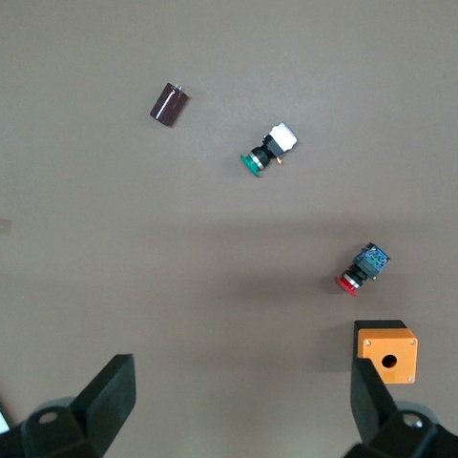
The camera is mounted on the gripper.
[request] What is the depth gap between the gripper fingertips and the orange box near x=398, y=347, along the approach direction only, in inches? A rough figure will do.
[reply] 13 inches
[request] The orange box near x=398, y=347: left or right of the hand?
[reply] right
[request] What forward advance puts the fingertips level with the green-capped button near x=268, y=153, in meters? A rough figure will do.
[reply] 0.36 meters
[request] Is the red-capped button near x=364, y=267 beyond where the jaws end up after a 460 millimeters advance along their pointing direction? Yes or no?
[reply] no
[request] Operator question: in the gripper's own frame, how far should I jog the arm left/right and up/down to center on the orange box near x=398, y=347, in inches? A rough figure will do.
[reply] right 8 inches, down 6 inches
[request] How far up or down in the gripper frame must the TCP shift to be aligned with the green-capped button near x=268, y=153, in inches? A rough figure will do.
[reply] up 5 inches
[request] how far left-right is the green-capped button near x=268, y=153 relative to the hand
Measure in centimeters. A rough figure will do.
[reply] right 1 centimeter
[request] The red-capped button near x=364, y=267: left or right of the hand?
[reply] right
